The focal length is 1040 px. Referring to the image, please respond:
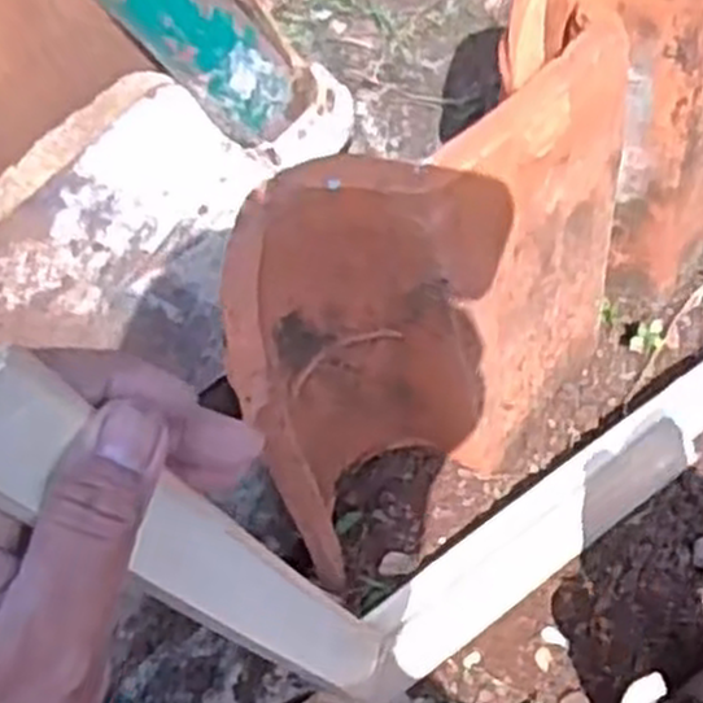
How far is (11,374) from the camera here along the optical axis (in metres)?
0.236

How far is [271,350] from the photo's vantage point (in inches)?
17.50

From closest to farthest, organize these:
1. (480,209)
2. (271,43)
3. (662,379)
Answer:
(480,209)
(271,43)
(662,379)

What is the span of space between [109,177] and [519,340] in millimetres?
276

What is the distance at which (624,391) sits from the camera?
2.028 ft

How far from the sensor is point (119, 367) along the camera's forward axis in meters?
0.268

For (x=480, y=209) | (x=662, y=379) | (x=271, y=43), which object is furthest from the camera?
(x=662, y=379)

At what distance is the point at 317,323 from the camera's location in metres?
0.475

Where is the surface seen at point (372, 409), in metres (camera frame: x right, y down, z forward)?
(0.012, 0.031, 0.554)

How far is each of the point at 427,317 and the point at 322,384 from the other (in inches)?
2.60

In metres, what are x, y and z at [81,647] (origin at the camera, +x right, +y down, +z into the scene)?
(-0.063, 0.070, 0.246)

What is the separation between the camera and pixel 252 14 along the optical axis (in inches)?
20.78

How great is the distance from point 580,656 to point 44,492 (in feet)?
1.251

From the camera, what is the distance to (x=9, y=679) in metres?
0.239

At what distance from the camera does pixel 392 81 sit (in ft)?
2.511

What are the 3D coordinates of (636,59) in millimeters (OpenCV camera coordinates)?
(137, -140, 503)

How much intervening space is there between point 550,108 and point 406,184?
7.1 centimetres

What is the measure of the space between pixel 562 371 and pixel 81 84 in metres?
0.361

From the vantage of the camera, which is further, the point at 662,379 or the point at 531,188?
the point at 662,379

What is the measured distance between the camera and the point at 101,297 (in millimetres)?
623

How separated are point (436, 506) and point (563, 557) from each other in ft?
0.254
